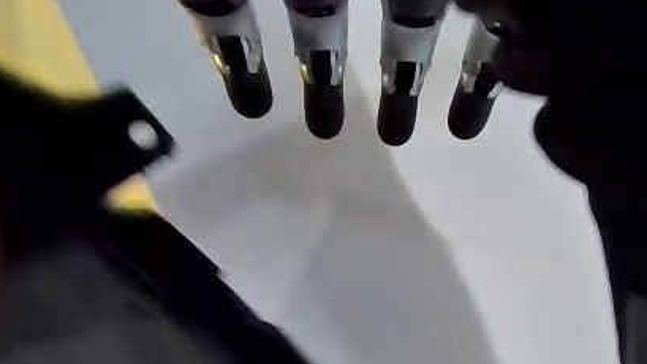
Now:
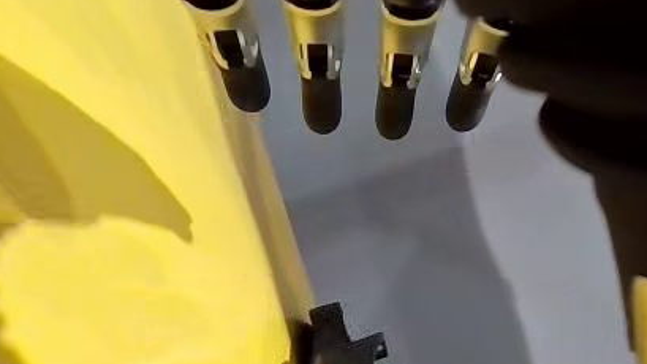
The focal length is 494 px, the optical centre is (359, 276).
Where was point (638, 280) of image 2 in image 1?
on the gripper
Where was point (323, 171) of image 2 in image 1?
[207, 136]
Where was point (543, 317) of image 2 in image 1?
[489, 275]
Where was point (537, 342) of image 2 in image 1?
[486, 306]
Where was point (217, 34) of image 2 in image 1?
on the gripper
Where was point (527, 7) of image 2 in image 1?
on the gripper
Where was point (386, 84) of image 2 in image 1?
on the gripper
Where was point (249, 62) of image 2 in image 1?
on the gripper
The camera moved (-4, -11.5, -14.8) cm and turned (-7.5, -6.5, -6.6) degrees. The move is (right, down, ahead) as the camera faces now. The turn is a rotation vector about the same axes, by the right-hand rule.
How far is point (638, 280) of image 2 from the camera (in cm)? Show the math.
Match in image 1: it moves with the camera, so can't triangulate
Estimated depth ≈ 7.5 cm
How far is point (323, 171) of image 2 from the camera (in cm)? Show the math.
Match in image 1: (207, 136)
Lens distortion: small
Without the rotation = (207, 136) rotated by (7.5, 6.5, 6.6) degrees = (282, 54)
Disparity in y = 54 - 171 = -117 px
Pixels from centre = 54 - 276 = -222 px
Depth = (focal length * move down - pixels from centre * move ahead) / disparity = (494 * (-11.5) - (-222) * (-14.8)) / (-117) = (-5681 - 3285.6) / (-117) = -8966.6 / (-117) = 76.6 cm
